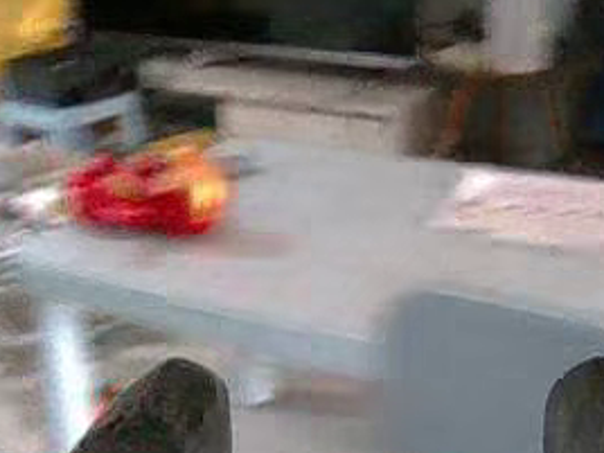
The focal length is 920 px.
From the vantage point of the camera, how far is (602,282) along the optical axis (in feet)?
3.05

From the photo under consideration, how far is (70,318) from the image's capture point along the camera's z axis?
1.06 metres

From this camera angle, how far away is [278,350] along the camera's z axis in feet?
2.87

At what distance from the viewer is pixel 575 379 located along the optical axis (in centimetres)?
9.8

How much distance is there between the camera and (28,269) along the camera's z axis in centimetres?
102.4

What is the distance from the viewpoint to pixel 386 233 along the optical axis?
1.05 m

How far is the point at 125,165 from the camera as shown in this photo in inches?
42.21

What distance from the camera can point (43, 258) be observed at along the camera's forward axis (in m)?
1.03

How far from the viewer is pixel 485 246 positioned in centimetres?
100.6
